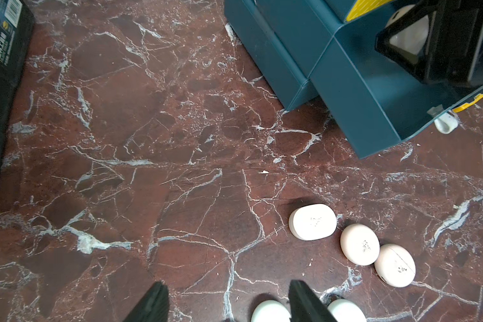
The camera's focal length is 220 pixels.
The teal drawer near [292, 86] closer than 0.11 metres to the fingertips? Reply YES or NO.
NO.

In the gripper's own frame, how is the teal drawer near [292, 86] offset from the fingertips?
Right by 0.089 metres, then up by 0.046 metres, then forward by 0.253 metres.

